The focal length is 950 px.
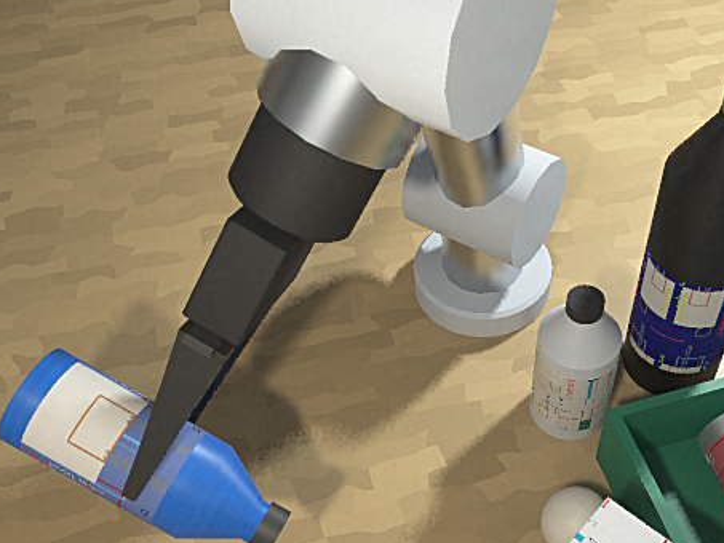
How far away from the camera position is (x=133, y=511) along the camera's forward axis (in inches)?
21.67

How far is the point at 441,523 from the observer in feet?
2.541

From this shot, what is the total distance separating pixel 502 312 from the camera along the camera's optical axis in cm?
87.4

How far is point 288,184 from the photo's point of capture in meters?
0.445

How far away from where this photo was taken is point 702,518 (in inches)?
29.65

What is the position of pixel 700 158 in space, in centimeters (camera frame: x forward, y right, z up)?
(66.3, 24.2, 8.1)

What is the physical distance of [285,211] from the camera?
0.451 m

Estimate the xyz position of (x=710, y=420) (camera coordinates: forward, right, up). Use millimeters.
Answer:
(789, 299, -128)

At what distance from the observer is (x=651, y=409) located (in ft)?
2.451

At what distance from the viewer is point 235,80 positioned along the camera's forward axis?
3.917ft

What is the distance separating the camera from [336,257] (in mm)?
983

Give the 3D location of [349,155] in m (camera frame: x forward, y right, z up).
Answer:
(0.432, -0.006, 0.052)
